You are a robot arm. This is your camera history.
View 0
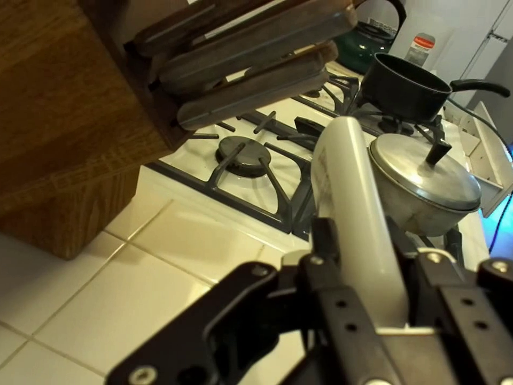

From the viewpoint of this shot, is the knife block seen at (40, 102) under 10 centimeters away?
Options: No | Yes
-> No
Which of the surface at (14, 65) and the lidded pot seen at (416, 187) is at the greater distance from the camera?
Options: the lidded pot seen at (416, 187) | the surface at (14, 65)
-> the lidded pot seen at (416, 187)
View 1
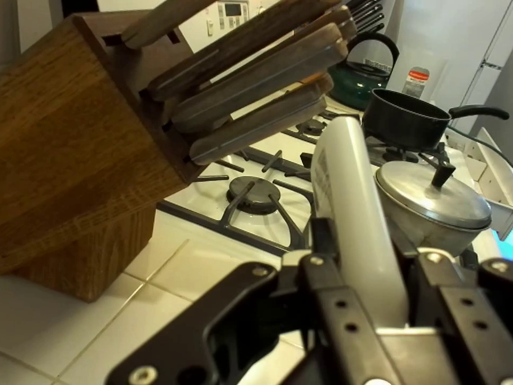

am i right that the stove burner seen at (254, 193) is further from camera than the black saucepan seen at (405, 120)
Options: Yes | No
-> No
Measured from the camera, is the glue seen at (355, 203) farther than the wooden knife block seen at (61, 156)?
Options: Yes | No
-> No
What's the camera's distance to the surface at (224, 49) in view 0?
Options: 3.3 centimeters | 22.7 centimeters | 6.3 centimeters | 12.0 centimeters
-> 22.7 centimeters
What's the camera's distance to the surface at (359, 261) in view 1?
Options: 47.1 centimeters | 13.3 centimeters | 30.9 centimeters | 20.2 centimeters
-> 13.3 centimeters
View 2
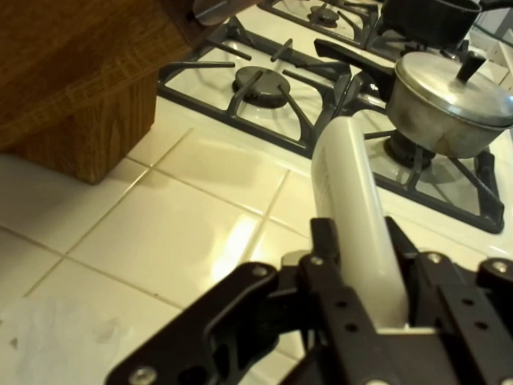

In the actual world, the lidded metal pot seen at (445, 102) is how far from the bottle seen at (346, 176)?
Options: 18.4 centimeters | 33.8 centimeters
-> 33.8 centimeters
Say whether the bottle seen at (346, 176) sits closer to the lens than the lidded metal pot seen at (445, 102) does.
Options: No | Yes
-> Yes
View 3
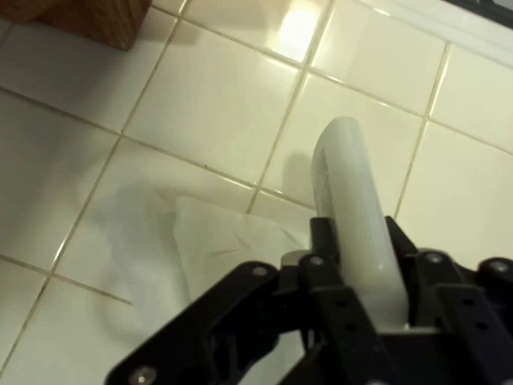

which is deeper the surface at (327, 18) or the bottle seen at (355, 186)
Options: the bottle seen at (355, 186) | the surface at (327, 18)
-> the surface at (327, 18)
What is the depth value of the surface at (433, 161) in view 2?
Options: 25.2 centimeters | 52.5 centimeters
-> 52.5 centimeters
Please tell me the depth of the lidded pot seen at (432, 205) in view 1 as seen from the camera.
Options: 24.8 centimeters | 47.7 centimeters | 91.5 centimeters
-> 47.7 centimeters
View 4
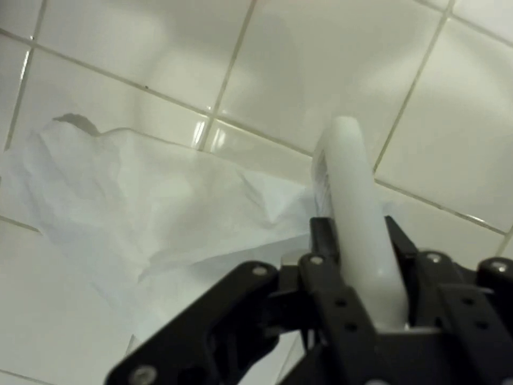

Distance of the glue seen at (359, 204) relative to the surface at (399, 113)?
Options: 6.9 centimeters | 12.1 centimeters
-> 12.1 centimeters
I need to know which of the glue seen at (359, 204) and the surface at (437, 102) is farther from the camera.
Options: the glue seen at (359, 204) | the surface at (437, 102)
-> the surface at (437, 102)
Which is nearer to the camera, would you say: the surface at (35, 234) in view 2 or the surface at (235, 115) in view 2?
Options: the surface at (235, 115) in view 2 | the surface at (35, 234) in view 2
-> the surface at (35, 234) in view 2
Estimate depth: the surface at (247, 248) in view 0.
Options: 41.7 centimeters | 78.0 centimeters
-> 41.7 centimeters
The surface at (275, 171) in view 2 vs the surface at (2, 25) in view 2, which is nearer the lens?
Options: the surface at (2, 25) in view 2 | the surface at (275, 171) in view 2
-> the surface at (2, 25) in view 2
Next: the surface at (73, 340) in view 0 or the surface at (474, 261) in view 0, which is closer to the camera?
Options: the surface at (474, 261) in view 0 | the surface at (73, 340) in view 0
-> the surface at (73, 340) in view 0
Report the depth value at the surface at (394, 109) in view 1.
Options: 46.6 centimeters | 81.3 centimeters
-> 81.3 centimeters
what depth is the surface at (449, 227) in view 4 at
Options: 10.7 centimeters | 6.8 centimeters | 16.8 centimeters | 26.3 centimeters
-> 26.3 centimeters
